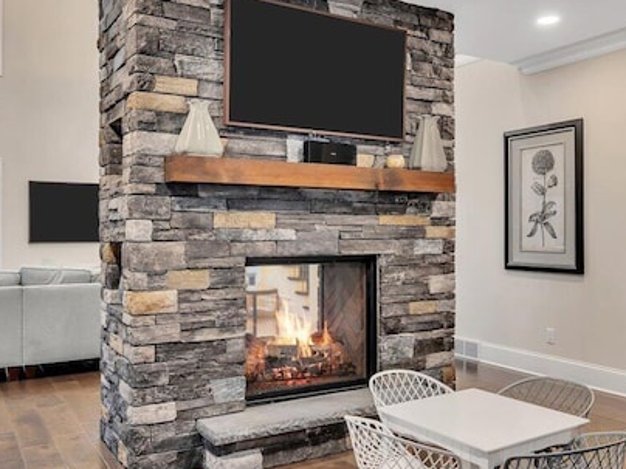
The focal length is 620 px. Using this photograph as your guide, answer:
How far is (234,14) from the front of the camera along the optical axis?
342cm

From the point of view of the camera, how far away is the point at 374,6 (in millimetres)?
3979

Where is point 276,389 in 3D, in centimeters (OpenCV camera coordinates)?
(-22, 92, 372)

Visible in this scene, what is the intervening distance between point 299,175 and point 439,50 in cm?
154

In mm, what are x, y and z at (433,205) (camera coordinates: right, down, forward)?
(813, -201, 4242)

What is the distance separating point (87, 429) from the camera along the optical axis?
12.7ft

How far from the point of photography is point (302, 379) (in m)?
3.90

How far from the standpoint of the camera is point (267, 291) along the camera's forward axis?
147 inches

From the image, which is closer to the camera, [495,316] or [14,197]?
[495,316]

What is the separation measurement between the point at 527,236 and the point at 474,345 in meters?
1.21

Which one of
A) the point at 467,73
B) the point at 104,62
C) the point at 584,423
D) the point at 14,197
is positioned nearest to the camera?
the point at 584,423

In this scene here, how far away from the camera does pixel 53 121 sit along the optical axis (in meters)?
8.41

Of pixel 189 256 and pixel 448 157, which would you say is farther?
pixel 448 157

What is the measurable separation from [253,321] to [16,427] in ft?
5.47

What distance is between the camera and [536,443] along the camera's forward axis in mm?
2148

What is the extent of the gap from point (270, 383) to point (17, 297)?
2.56 metres

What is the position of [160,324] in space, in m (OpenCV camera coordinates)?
(-0.78, 0.46, 3.17)

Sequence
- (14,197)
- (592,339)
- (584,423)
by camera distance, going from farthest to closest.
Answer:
(14,197) → (592,339) → (584,423)

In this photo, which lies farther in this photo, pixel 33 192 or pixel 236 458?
pixel 33 192

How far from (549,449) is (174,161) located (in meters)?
2.12

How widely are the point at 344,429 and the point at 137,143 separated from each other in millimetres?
1929

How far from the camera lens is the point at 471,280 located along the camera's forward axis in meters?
6.05

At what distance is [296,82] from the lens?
363 cm
